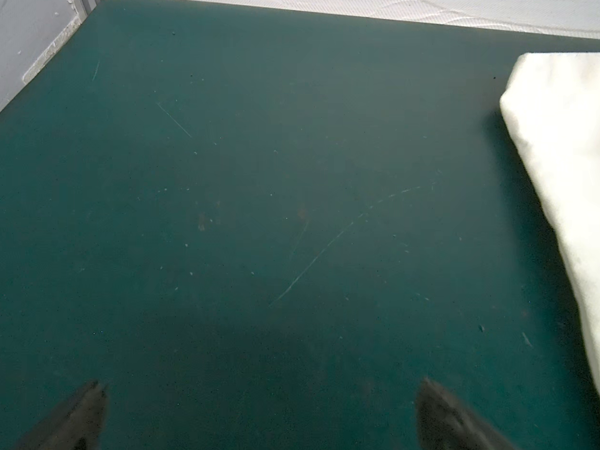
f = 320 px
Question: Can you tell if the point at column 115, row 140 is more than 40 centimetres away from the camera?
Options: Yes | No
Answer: No

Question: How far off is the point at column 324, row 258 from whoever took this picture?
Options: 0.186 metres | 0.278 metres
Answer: 0.186 metres

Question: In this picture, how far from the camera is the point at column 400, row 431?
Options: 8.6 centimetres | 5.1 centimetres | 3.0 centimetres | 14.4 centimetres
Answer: 14.4 centimetres

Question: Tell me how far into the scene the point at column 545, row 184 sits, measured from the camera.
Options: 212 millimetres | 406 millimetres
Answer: 212 millimetres

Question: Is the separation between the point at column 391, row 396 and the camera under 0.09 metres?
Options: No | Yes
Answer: No

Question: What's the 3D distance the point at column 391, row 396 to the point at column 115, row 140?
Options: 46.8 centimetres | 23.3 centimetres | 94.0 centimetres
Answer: 23.3 centimetres

